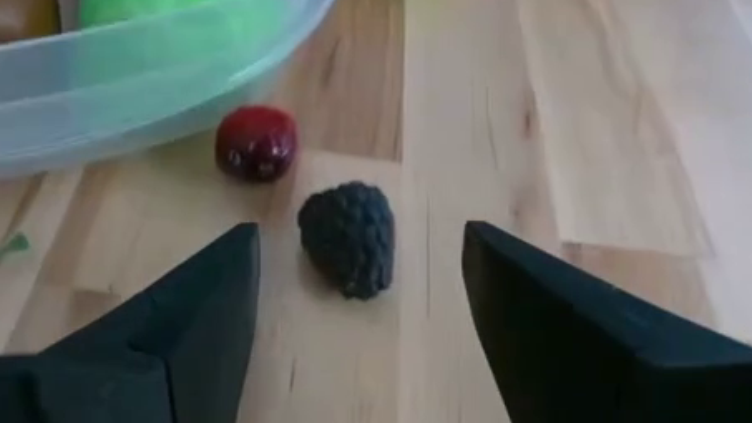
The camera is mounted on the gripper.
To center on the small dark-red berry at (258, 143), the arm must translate left.
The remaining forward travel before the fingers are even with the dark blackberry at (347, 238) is 0.5 inches.
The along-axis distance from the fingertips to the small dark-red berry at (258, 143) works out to 1.4 inches.
